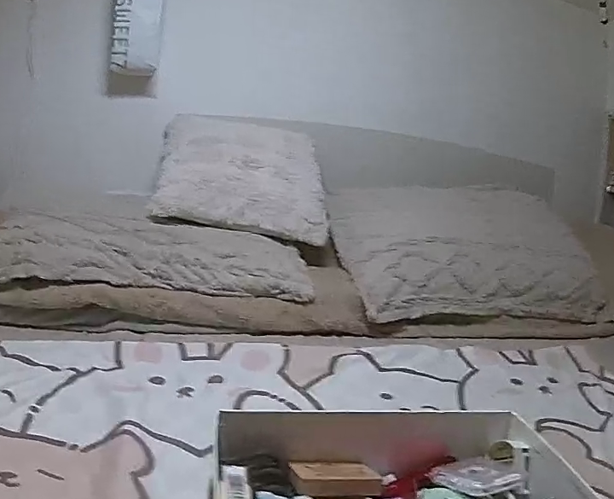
(1) Could you estimate how far the surface at (503, 205) is from the camera? [meters]
Solution: 1.32
(2) From the camera, how far is the surface at (587, 95)? [meters]
Solution: 1.55
(3) Can you measure the surface at (503, 205) to the surface at (553, 2)? [meters]
Solution: 0.78
